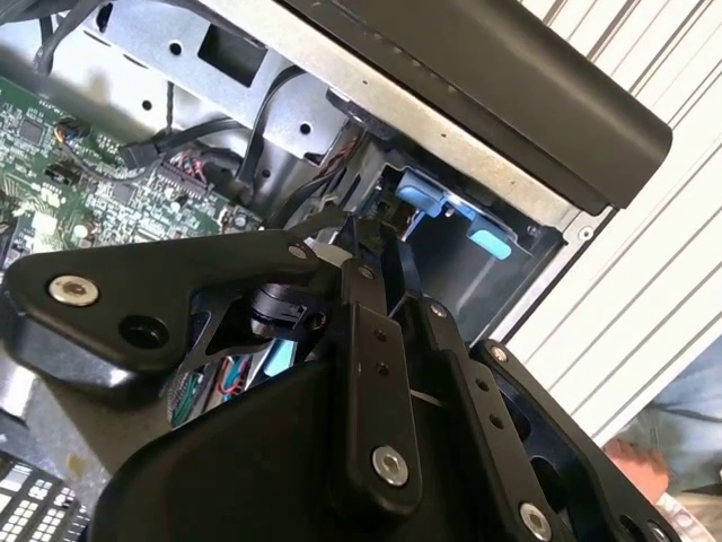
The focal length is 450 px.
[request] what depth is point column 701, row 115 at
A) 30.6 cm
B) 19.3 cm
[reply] A
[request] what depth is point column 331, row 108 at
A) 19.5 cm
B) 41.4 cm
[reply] A
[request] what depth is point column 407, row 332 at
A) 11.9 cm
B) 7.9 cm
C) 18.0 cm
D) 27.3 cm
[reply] A
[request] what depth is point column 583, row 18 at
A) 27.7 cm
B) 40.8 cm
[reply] A
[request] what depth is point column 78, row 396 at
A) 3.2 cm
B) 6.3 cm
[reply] B
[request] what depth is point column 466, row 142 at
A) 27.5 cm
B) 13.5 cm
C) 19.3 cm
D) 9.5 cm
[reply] B
